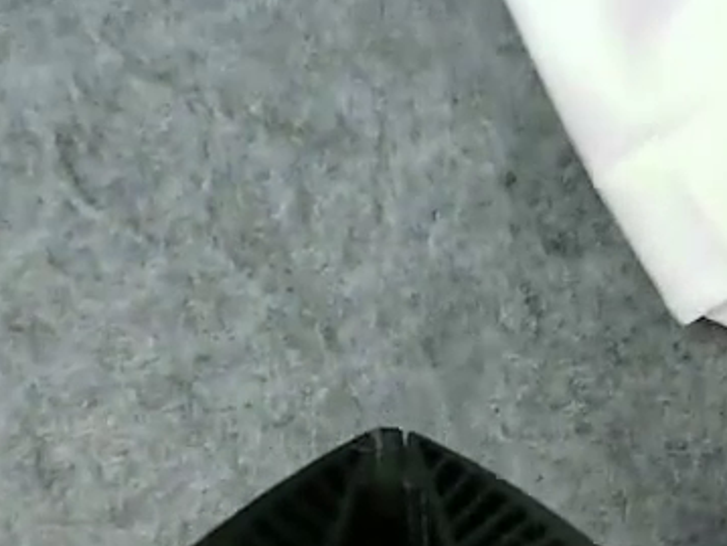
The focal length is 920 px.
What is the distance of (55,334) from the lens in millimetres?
230

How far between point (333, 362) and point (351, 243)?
0.029 meters

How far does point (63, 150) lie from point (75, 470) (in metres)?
0.077

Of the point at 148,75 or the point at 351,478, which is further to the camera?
the point at 148,75

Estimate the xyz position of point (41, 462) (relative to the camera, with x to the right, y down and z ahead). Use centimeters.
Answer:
(-7.8, 4.6, 23.1)

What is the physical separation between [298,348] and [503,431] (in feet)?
0.175

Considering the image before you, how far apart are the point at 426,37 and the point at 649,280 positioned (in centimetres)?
7.8

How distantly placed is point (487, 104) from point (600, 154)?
0.096 feet

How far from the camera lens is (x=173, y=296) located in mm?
226

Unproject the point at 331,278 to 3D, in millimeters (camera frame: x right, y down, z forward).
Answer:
(-8, 1, 222)

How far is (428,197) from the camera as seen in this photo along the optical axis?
22.0cm

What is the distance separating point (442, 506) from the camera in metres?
0.110

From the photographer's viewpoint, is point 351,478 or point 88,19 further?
point 88,19

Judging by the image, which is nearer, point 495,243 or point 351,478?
point 351,478

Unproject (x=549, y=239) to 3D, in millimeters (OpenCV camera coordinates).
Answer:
(44, -8, 217)

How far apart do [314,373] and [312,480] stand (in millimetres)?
106

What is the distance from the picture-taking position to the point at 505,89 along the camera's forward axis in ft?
0.713

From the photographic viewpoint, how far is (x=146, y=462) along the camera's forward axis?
22.9 centimetres

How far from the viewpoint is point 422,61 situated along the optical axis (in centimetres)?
21.9

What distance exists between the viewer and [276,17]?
0.728ft

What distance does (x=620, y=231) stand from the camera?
0.709 feet
